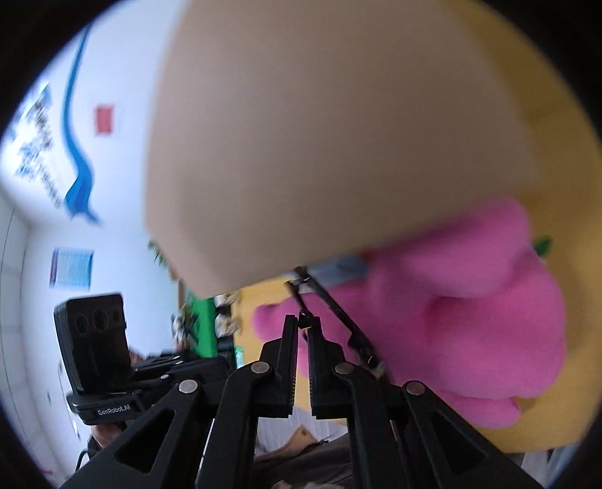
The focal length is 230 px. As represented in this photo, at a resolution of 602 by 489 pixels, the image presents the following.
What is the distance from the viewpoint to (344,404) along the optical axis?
62 millimetres

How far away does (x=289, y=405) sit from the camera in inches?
2.53

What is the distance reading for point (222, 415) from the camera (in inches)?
1.93

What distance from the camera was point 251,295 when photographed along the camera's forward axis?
634 mm

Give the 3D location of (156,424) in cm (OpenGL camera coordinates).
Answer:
(-4.2, -4.9, -4.4)

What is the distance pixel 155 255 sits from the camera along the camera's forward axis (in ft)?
6.539

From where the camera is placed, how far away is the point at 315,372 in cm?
7.6

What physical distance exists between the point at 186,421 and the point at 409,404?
0.219ft

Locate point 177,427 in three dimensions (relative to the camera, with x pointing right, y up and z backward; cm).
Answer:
(-3.3, -4.7, -4.3)

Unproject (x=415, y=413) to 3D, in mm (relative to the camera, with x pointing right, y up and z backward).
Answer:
(34, -47, -51)

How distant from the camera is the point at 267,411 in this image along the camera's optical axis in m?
0.064

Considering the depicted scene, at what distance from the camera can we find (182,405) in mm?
53

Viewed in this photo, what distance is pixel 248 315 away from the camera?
64.2cm
